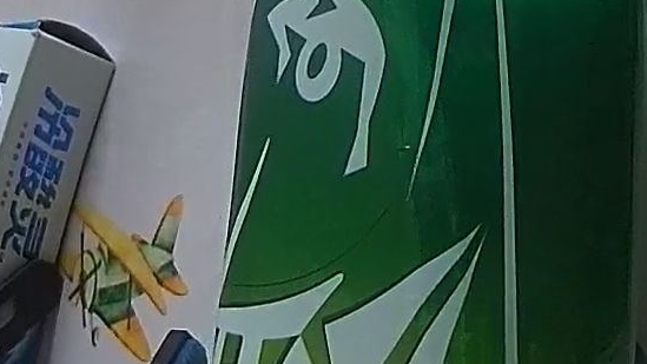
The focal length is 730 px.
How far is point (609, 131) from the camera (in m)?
0.095
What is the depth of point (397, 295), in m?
0.086
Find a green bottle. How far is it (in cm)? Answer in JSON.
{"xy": [454, 146], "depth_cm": 8.9}
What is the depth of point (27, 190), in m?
0.202
